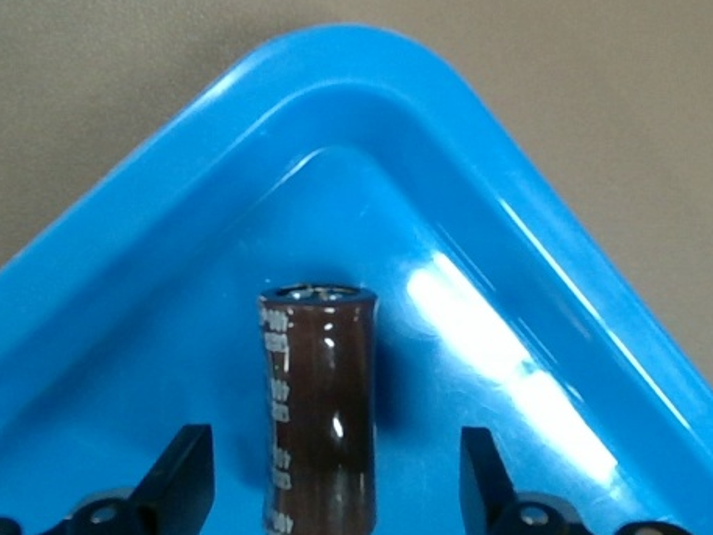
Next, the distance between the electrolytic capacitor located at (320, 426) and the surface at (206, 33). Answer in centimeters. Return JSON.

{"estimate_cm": 10.3}

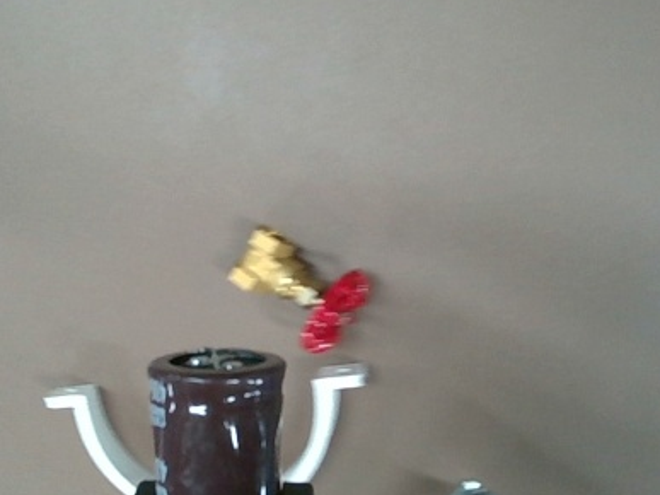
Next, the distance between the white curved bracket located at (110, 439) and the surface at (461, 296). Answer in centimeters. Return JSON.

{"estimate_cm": 23.8}

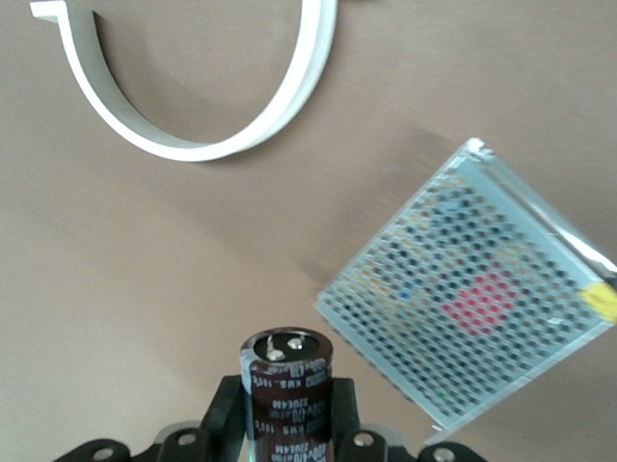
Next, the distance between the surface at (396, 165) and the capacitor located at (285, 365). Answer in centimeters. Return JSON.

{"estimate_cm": 14.6}

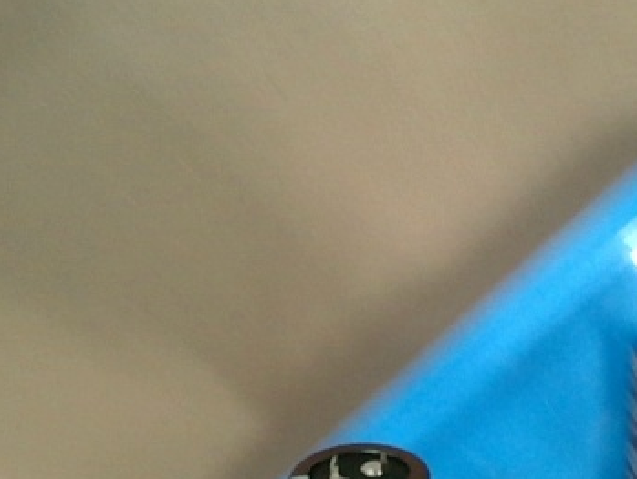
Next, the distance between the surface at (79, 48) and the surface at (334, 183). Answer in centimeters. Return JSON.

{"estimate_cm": 9.4}

